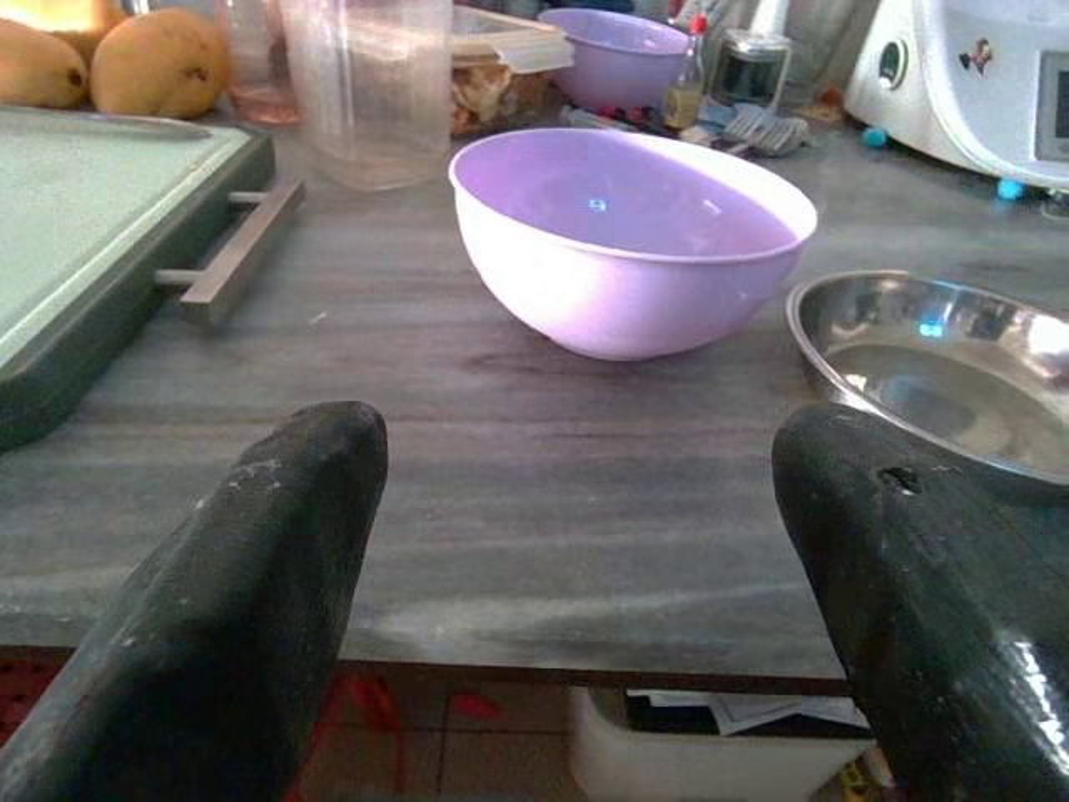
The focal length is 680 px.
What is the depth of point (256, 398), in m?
0.230
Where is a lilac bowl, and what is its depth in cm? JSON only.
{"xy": [665, 233], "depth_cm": 30.4}
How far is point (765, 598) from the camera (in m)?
0.183
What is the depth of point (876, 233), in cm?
42.2
